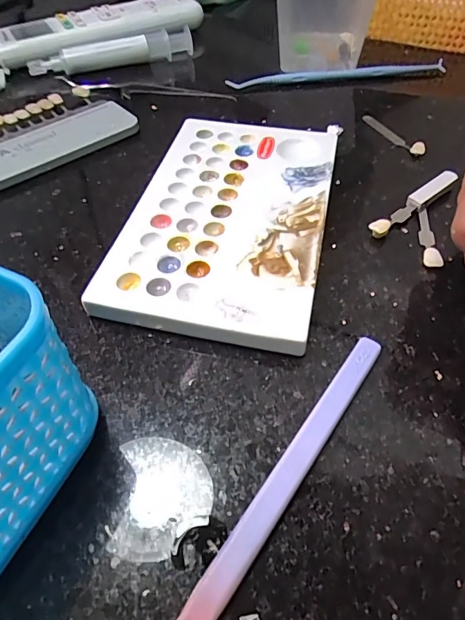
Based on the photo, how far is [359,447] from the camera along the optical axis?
0.502 feet

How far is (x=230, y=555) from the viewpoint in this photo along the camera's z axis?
0.130 meters

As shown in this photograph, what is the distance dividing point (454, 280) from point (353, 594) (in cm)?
13.7

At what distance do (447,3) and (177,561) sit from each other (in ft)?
1.399

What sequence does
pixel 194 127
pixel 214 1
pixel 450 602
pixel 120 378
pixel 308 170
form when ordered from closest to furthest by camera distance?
pixel 450 602 < pixel 120 378 < pixel 308 170 < pixel 194 127 < pixel 214 1

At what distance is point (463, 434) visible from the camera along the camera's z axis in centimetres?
15.5

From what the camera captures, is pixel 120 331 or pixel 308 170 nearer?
pixel 120 331

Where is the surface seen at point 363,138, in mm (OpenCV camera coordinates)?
(84, -110, 282)

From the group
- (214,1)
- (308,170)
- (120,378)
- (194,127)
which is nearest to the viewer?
(120,378)

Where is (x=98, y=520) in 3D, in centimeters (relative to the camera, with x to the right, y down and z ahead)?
(-4.2, 6.6, 13.9)

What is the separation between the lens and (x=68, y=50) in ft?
1.118

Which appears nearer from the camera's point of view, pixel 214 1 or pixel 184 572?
pixel 184 572

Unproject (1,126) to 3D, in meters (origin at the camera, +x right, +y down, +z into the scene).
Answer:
(-0.150, -0.119, 0.287)

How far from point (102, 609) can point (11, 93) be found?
38.0cm

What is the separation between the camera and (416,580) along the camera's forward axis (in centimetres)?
12.7

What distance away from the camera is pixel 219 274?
19.1 centimetres

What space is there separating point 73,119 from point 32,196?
75 millimetres

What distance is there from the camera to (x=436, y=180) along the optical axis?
238 mm

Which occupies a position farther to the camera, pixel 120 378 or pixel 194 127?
pixel 194 127

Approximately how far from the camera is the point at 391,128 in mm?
288

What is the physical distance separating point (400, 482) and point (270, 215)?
13.0 cm

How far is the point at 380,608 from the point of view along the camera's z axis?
0.123 m

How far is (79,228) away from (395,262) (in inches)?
6.27
